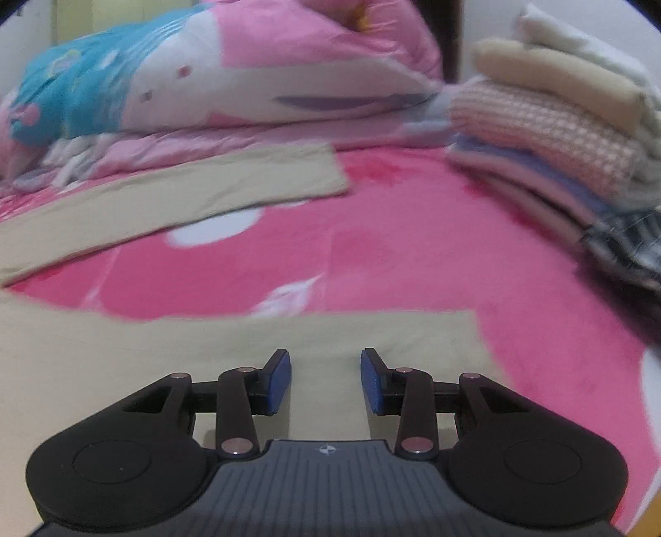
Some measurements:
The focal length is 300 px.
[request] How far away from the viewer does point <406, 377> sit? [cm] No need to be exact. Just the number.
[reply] 10
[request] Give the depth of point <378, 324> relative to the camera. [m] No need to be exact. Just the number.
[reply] 0.18
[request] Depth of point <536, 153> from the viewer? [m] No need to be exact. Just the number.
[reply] 0.25
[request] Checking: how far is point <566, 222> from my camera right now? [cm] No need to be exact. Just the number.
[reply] 24
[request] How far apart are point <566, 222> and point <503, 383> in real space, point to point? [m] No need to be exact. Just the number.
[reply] 0.22
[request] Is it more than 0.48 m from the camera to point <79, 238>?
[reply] no
